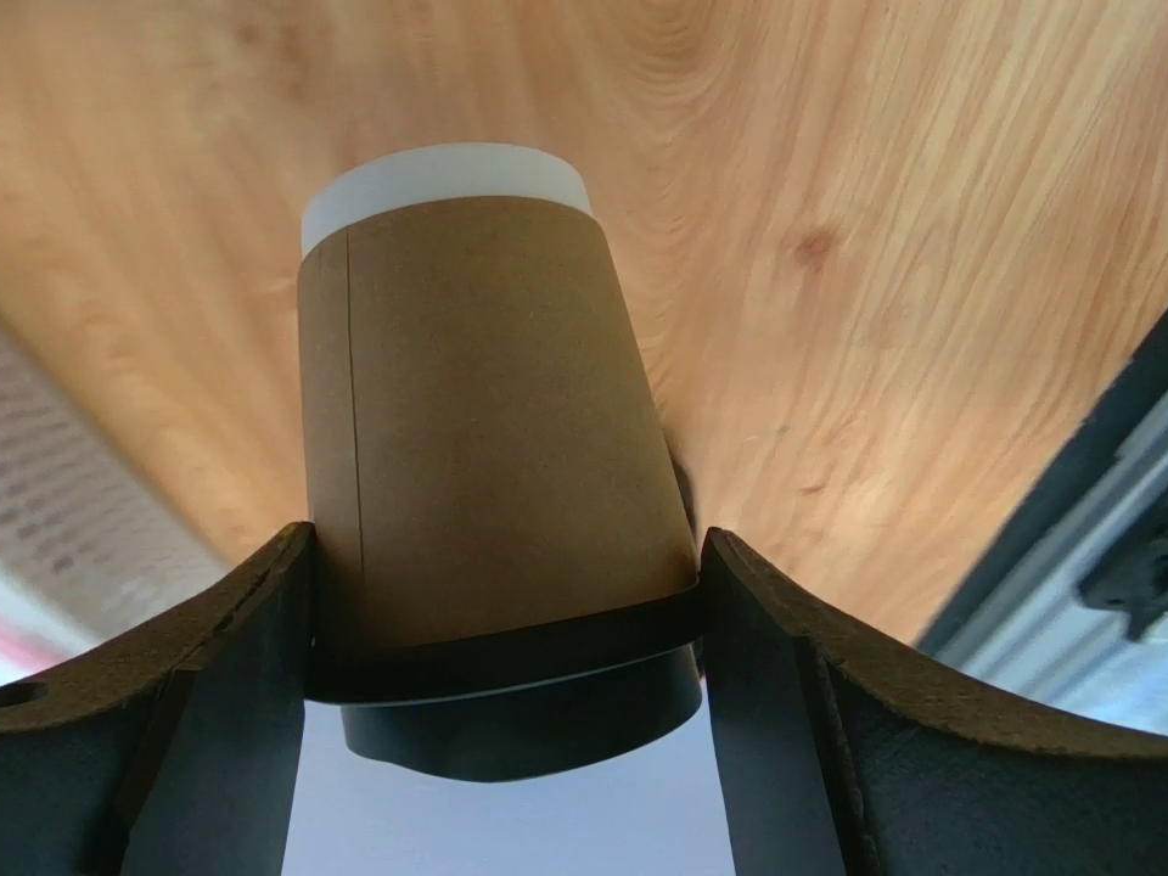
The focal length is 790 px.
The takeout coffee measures 2.5 inches across.
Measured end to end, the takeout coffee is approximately 4.3 inches.
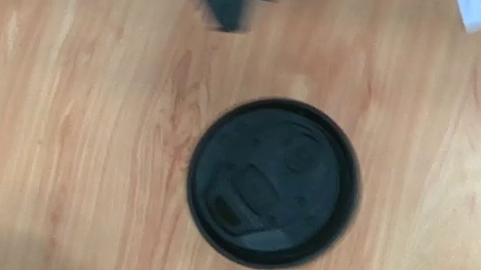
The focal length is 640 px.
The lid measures 3.3 inches across.
